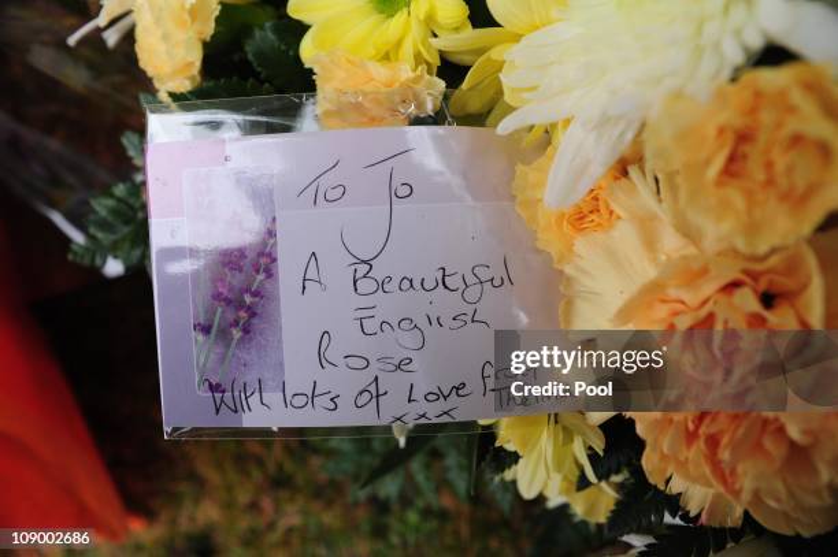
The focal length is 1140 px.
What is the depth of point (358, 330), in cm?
31.1
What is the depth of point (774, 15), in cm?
25.3
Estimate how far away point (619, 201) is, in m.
0.29
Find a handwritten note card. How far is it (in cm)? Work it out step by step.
Location: (347, 278)
Endpoints: (158, 308), (533, 245)
Size in pixels = sqrt((533 - 158)**2 + (308 - 245)**2) = 380 px
Actual size ~ 10.4 cm
Depth = focal length * actual size / size in pixels = 1140 * 10.4 / 380 = 31.2 cm
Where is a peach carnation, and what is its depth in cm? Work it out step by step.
Location: (730, 293)
Endpoints: (623, 304), (823, 285)
Size in pixels = sqrt((823 - 623)**2 + (304 - 285)**2) = 201 px
Actual size ~ 4.7 cm
Depth = focal length * actual size / size in pixels = 1140 * 4.7 / 201 = 26.7 cm
